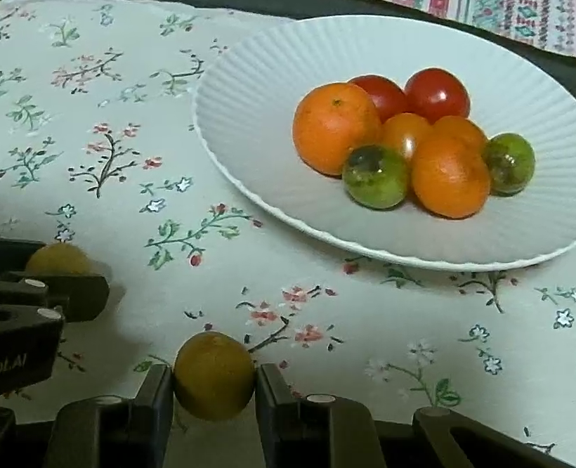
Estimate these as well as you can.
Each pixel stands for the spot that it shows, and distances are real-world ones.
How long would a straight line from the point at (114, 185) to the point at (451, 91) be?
about 185mm
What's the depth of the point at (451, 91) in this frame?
about 265mm
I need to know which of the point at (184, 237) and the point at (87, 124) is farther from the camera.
the point at (87, 124)
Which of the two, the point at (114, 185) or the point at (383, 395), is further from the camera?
the point at (114, 185)
